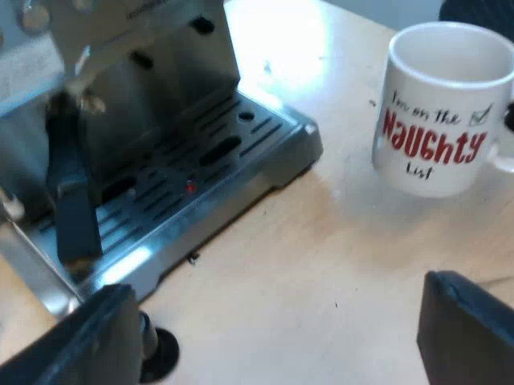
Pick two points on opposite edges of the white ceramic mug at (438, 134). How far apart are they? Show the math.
Actual span ≈ 12.3 cm
Edges: (428, 197), (458, 23)
Span in the image = √((458 − 428)² + (197 − 23)²) = 177 px
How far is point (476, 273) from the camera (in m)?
0.462
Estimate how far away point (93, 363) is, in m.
0.091
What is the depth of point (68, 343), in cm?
8.6
